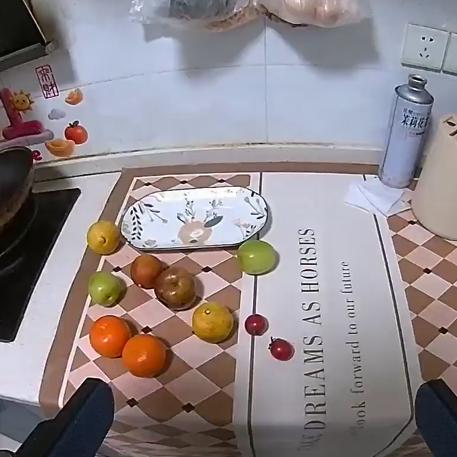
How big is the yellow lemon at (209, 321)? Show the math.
Actual size ≈ 5.9 cm
Endpoints: (193, 316), (232, 329)
Size in pixels = √((232 − 193)² + (329 − 316)²) = 41 px
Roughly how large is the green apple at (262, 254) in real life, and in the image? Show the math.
Actual size ≈ 6.0 cm
Endpoints: (239, 262), (275, 250)
Size in pixels = √((275 − 239)² + (262 − 250)²) = 38 px
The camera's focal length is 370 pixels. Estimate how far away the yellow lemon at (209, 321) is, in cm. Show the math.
Depth = focal length × actual size / size in pixels = 370 × 5.9 / 41 = 53.2 cm
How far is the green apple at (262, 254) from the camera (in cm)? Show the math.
Depth = focal length × actual size / size in pixels = 370 × 6.0 / 38 = 58.4 cm
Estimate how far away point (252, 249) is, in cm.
58.7
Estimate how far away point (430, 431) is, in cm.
9.2
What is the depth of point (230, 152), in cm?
77.5
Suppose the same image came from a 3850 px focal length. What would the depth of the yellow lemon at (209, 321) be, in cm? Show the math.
Depth = focal length × actual size / size in pixels = 3850 × 5.9 / 41 = 554.0 cm
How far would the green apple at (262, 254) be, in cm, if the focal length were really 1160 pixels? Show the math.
Depth = focal length × actual size / size in pixels = 1160 × 6.0 / 38 = 183.2 cm
